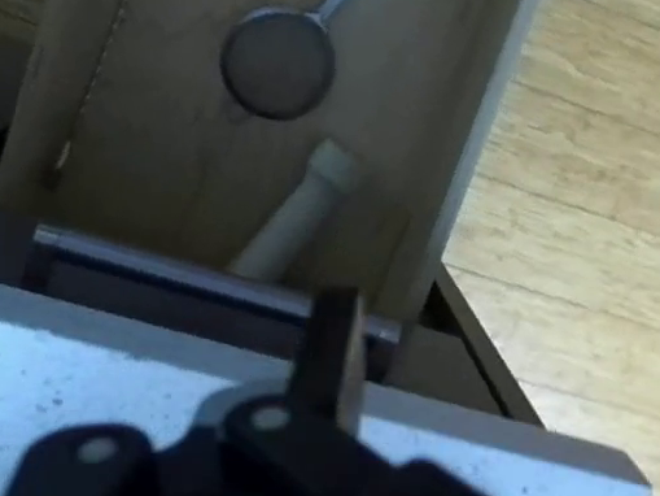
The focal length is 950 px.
Distance of point [390, 426] from the lens (centimetres)? Answer in a sentence.
Point [390, 426] sits about 39.1 centimeters away.
What's the camera depth reading for the thick whitish rod at [296, 210] (centimetres)? Tell me briefly.
66.7 centimeters from the camera.
Which sits further from the lens, point [357, 46] or point [505, 131]? Answer in a sentence.
Point [505, 131] sits farther back.
Estimate the distance that separates point [412, 265] and the thick whitish rod at [296, 210]. Give it in centimetres. Tell me briefly.
Estimated: 9.0 centimeters.
